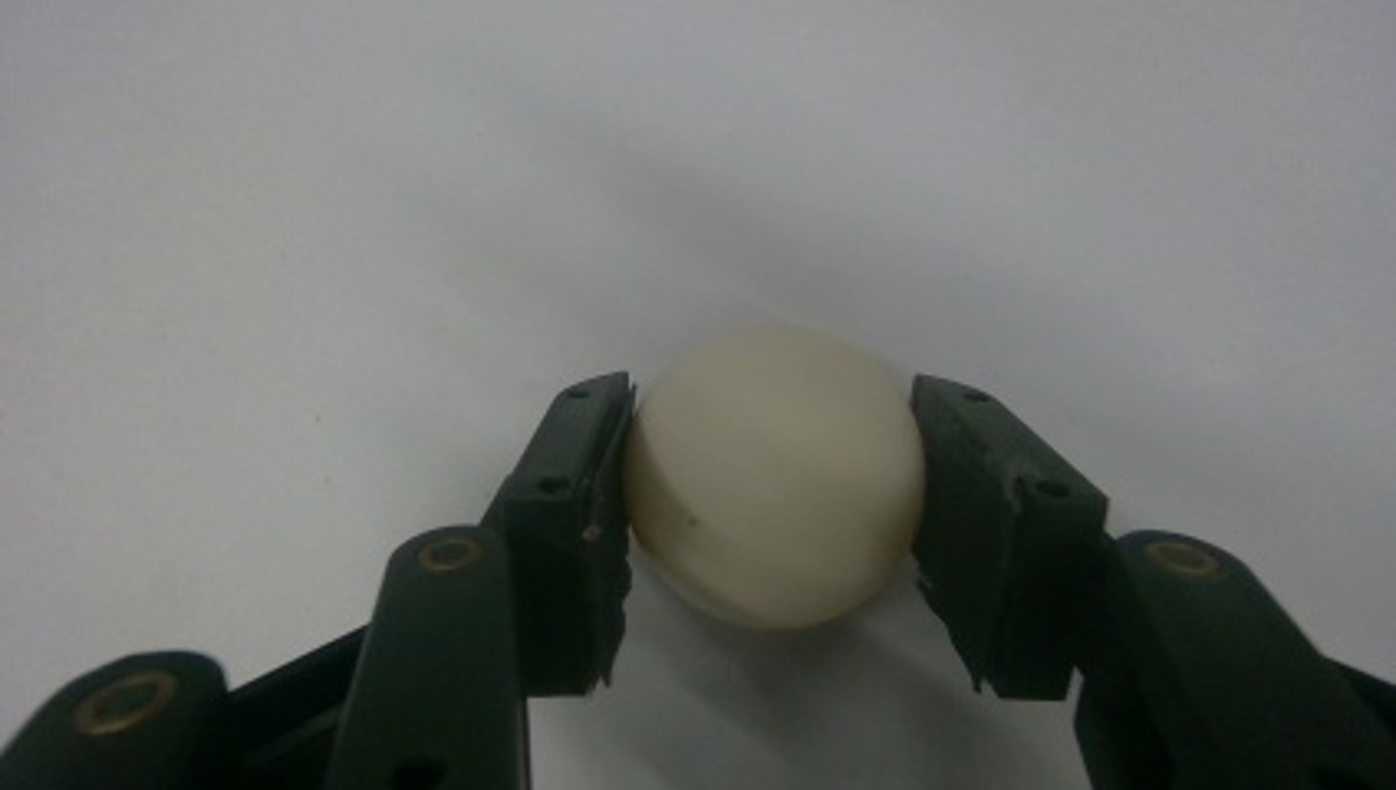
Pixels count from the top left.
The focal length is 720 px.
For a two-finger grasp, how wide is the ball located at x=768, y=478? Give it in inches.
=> It measures about 1.4in.
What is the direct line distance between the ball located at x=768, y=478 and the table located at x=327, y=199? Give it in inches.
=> Estimated: 4.1in.
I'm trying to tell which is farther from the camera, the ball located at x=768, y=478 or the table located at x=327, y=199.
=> That's the table.
